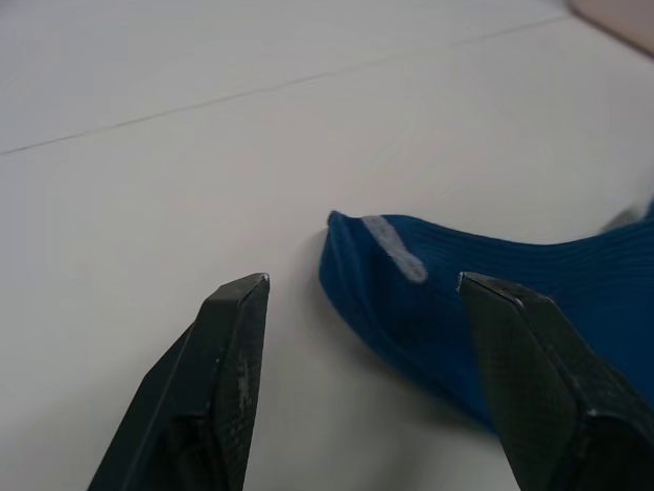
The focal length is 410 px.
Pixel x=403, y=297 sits 11 centimeters from the camera.
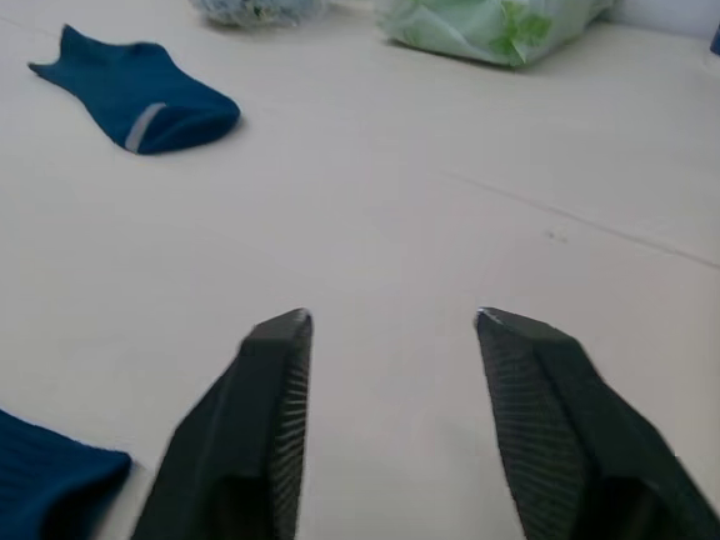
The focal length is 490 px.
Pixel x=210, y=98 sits 32 centimeters from the camera.
